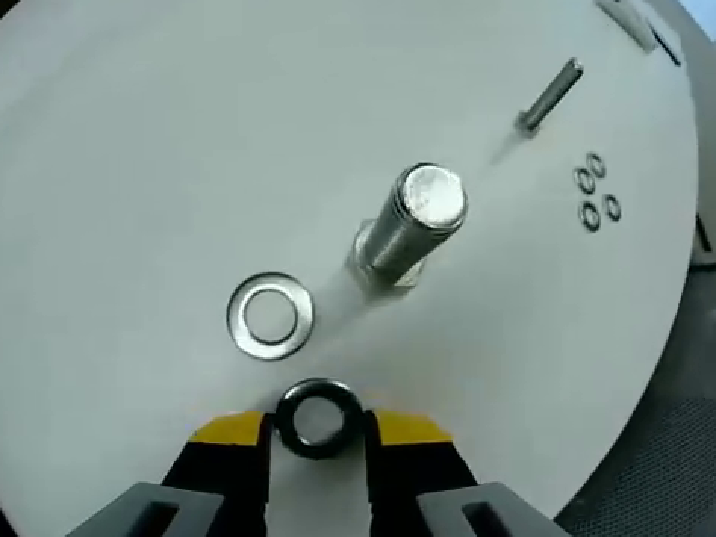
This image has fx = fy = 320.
The horizontal direction the thin silver bolt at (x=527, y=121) must move in the image to reach the black washer at (x=326, y=388) is left.
In this shot, the vertical image direction of the thin silver bolt with respect to the silver metal washer at (x=282, y=285) is up.
To place the silver metal washer at (x=282, y=285) at the thin silver bolt, the robot would have to move it horizontally to the right in the image.
the on-screen vertical direction for getting the black washer at (x=326, y=388) to the silver metal washer at (x=282, y=285) is up
